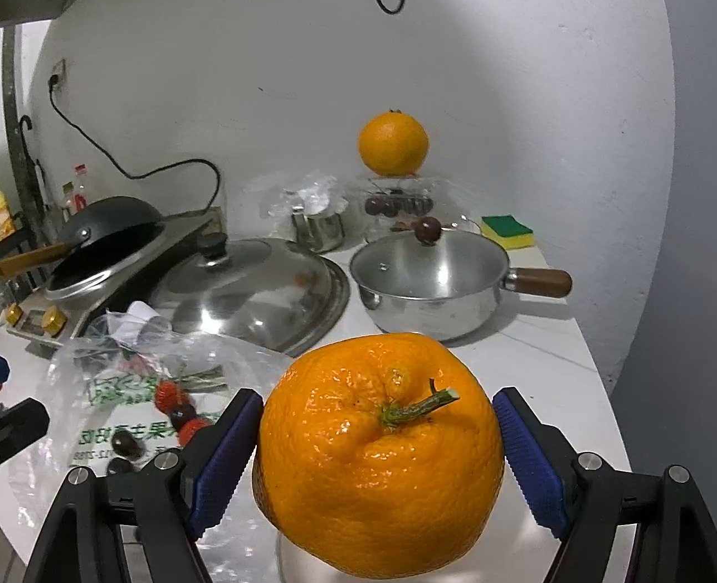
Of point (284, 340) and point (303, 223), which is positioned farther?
point (303, 223)

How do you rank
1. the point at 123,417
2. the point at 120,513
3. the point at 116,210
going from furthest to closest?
the point at 116,210 > the point at 123,417 > the point at 120,513

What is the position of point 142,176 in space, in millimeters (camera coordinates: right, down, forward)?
(-524, -275, 676)

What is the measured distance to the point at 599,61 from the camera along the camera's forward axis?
373 millimetres

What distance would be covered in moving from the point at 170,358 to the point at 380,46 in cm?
54.8

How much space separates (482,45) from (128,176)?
33.12 inches

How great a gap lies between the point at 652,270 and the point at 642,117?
0.319 m

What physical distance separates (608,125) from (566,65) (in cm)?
12.8

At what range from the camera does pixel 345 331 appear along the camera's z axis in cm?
37.5

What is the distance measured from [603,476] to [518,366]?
251 millimetres

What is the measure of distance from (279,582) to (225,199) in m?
0.691

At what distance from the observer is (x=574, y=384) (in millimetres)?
253

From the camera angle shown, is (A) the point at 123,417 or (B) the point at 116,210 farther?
(B) the point at 116,210

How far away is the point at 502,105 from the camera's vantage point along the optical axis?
47.2 cm

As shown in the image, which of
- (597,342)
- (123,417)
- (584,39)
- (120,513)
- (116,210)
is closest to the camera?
(120,513)

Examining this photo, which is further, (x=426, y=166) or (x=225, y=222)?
(x=225, y=222)

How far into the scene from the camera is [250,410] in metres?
0.102

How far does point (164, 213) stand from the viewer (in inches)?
28.81

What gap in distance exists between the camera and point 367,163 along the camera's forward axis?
439mm

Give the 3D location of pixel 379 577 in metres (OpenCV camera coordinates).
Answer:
(0.005, 0.088, 0.078)

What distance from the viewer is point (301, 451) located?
7.9cm

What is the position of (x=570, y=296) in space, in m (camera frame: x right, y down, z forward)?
(0.431, 0.008, 0.604)

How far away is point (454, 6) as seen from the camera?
40.1 centimetres
